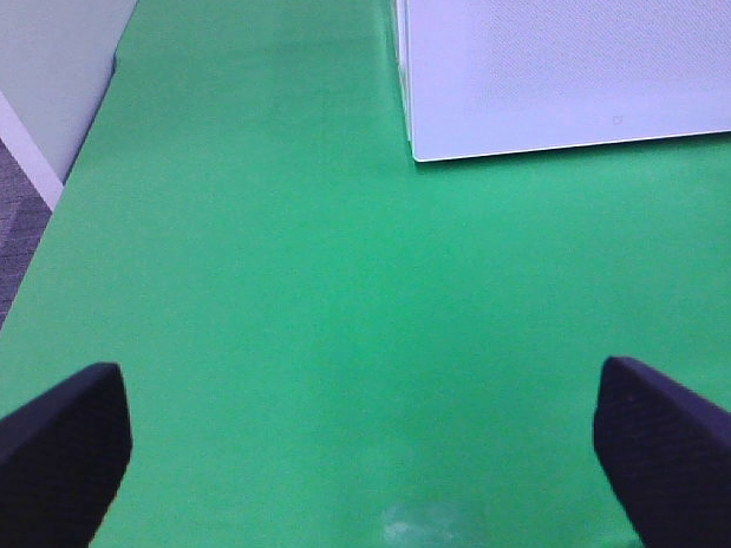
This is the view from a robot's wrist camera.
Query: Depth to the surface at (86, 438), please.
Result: 10.4 cm
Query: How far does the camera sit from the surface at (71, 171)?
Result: 60.1 cm
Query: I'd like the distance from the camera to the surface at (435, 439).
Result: 38.1 cm
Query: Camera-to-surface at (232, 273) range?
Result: 49.3 cm
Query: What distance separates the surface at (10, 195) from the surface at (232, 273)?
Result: 163.2 cm
